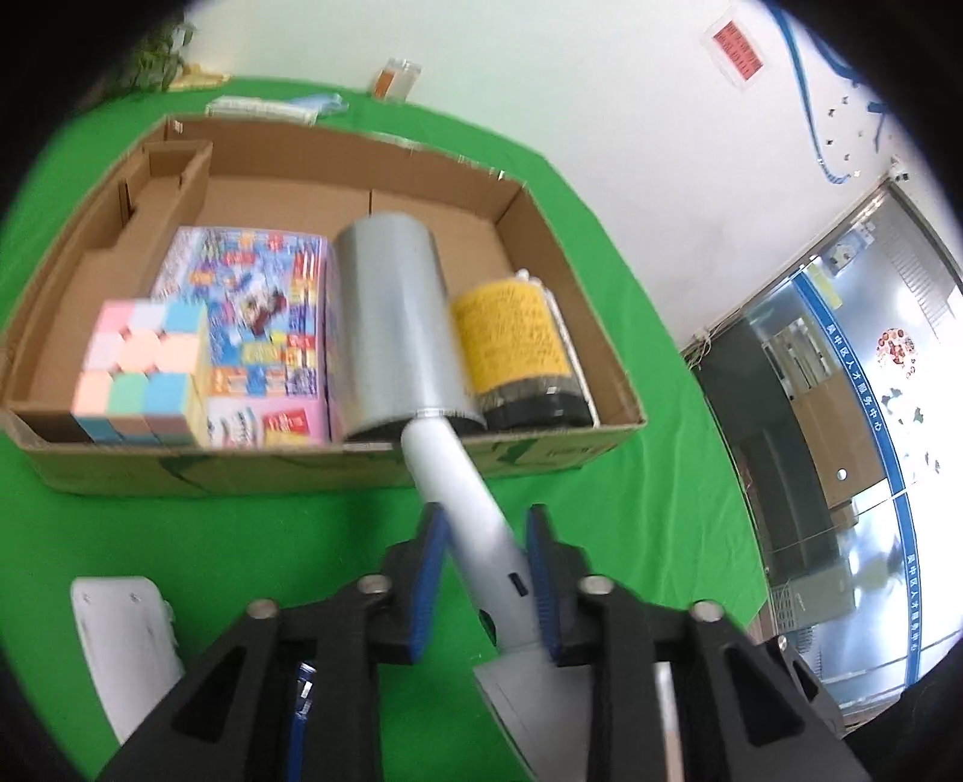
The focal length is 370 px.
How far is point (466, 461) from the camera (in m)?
0.149
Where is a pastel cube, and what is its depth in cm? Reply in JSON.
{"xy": [185, 316], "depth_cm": 11.4}
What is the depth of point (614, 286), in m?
0.569
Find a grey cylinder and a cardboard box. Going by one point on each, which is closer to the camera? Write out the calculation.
Grey cylinder: at (399, 365), depth ~ 17.3 cm
Cardboard box: at (336, 186), depth ~ 33.1 cm
Comparison: 17.3 < 33.1
Closer to the camera: grey cylinder
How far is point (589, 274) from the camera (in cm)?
54.6
